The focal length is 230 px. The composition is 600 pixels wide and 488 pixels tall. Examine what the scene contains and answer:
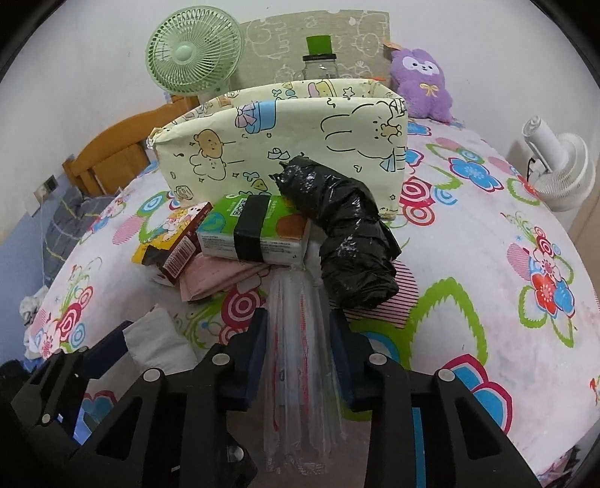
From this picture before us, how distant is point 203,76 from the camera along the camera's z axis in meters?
0.323

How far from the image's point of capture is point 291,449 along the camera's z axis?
0.078 metres

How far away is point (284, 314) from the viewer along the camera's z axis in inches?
4.59

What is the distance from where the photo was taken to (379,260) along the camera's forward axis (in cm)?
11.4

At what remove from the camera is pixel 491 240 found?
147 mm

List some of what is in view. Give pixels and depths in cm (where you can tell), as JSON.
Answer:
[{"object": "cartoon-print box", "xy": [285, 146], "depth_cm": 14.1}, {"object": "clear plastic bags", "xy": [298, 338]}, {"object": "green tissue pack", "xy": [259, 229], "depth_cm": 14.0}]

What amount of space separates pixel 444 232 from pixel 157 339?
0.725 feet

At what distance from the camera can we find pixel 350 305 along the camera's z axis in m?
0.112

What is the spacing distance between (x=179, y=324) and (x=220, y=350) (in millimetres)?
76

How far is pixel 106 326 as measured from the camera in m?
0.142

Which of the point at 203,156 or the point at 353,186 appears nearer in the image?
the point at 353,186

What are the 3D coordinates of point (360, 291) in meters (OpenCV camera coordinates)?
(0.030, 0.016, 0.108)

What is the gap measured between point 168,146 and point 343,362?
181mm

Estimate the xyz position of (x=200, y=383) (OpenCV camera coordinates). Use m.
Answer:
(-0.032, 0.041, 0.062)

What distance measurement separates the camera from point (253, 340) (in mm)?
90

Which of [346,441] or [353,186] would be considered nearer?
[346,441]

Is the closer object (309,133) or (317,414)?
(317,414)

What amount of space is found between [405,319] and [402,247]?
5.7 centimetres
